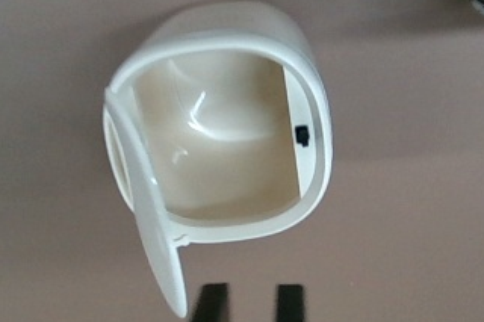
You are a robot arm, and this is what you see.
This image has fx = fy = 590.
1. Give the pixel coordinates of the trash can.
(233, 41)
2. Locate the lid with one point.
(148, 227)
